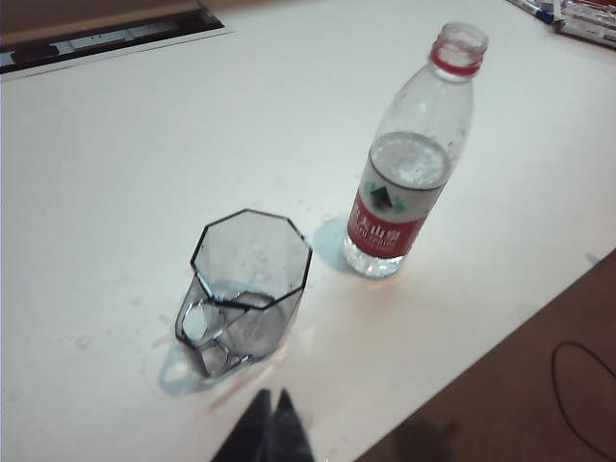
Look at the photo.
How long would a straight line from the spot at column 44, row 235 to the spot at column 103, row 346 be?
1. 21.2 centimetres
2. 8.0 centimetres
3. 13.0 centimetres
Answer: 3
Tell me: the spot at column 44, row 235 or the spot at column 103, row 346, which is nearer the camera?
1. the spot at column 103, row 346
2. the spot at column 44, row 235
Answer: 1
Is the spot at column 21, row 346 farther from the camera than the spot at column 141, row 115, or is it the other way around?
1. the spot at column 141, row 115
2. the spot at column 21, row 346
Answer: 1
what is distance of the spot at column 582, row 345 to the camera
1. 85.5 centimetres
2. 123.4 centimetres
3. 178.0 centimetres
Answer: 2
What is the distance between the camera and the spot at column 348, row 97?
1. 59.8 centimetres
2. 114.2 centimetres
3. 31.3 centimetres
4. 16.4 centimetres
Answer: 1
